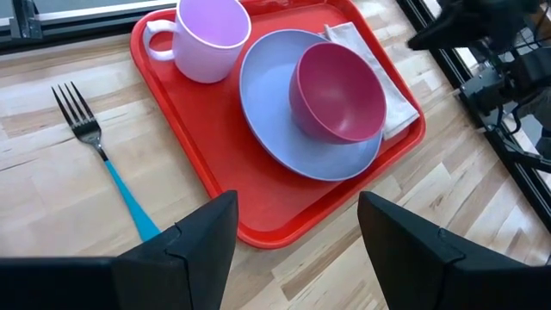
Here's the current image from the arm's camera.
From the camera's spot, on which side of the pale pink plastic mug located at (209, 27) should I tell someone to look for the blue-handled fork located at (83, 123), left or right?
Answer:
Left.
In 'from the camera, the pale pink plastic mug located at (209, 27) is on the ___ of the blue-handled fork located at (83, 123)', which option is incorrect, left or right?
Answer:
Left.
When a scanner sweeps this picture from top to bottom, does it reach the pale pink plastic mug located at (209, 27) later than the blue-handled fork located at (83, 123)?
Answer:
No.
